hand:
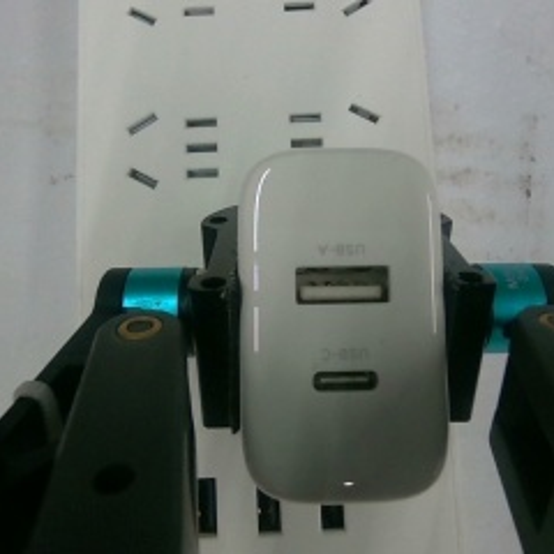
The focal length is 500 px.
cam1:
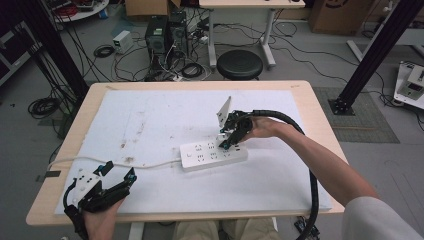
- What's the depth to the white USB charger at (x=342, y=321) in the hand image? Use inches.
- ~3.3 inches
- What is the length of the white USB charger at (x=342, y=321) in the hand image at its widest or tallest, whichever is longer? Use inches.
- ~2.3 inches
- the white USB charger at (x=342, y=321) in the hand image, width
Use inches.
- ~1.3 inches
